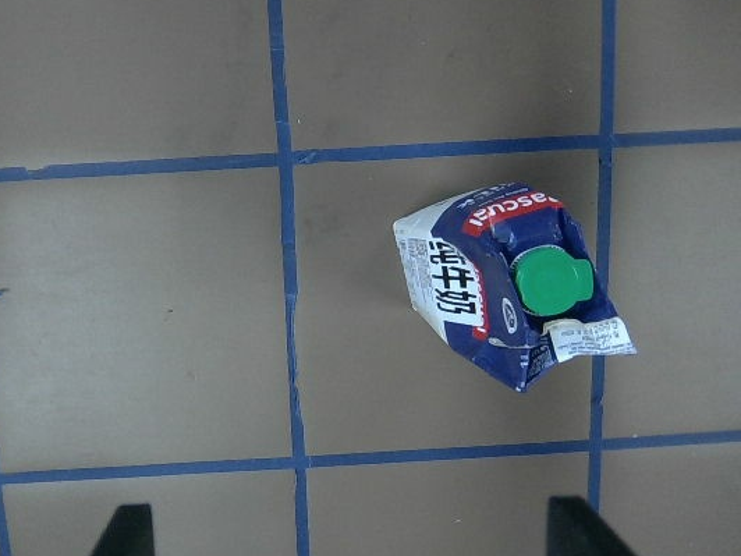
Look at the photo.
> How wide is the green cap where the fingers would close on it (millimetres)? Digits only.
35
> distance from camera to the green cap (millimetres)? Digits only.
297
